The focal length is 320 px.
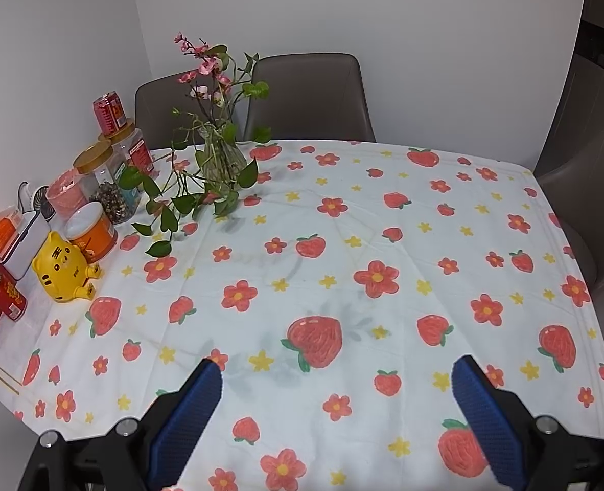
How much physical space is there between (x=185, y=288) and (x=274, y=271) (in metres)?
0.15

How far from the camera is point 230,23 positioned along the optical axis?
38.22 inches

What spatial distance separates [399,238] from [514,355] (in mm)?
270

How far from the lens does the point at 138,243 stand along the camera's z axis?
578 mm

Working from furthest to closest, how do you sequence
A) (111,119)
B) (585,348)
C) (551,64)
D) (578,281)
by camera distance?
(551,64) → (111,119) → (578,281) → (585,348)

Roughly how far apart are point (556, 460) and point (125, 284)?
604mm

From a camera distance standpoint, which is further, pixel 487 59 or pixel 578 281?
pixel 487 59

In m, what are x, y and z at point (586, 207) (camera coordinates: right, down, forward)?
(1.051, -0.180, 0.812)

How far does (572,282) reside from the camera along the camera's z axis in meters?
0.41

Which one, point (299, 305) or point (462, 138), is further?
point (462, 138)

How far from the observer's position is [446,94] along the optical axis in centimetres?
104.3

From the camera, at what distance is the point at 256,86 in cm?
44.7

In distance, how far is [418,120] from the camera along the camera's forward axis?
45.16 inches

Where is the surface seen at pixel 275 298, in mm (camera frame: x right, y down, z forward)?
(-39, 78, 457)

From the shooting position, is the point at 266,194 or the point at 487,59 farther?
the point at 487,59

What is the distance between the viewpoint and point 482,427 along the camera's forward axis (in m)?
0.07

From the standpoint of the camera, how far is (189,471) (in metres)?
0.29

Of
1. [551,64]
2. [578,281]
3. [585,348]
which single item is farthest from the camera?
[551,64]

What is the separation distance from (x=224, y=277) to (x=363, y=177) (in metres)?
0.35

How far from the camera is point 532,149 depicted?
1098mm

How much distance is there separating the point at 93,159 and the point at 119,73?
29.17 inches

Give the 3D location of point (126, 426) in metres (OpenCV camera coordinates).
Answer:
(-0.050, 0.047, 0.065)

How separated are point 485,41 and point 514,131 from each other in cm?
43.0
